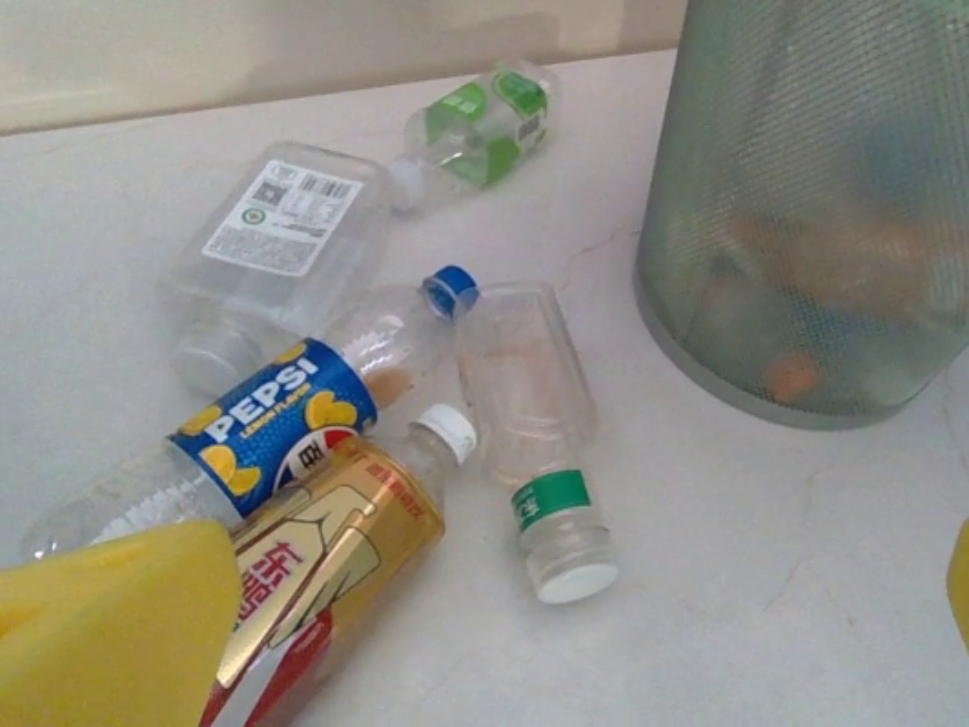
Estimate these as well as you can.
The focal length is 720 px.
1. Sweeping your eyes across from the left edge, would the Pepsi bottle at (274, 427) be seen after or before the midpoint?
before
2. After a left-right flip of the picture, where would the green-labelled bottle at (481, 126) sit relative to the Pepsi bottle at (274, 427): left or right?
left
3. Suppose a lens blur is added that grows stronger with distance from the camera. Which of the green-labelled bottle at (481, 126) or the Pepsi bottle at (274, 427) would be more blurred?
the green-labelled bottle
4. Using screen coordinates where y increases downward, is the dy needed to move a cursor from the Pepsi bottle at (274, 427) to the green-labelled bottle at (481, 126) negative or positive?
negative
